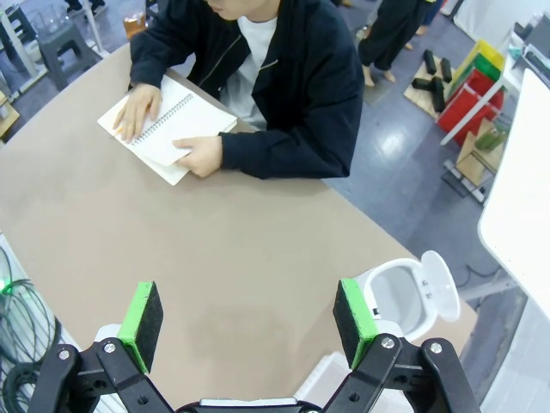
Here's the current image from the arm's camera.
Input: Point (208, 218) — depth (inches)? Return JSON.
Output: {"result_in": 24.0}
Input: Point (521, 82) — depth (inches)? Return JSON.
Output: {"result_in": 47.9}
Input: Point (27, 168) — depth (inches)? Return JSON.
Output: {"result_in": 23.5}
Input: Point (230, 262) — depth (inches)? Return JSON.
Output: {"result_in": 23.1}
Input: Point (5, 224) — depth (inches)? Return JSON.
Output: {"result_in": 21.4}
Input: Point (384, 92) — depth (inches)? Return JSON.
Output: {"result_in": 79.6}
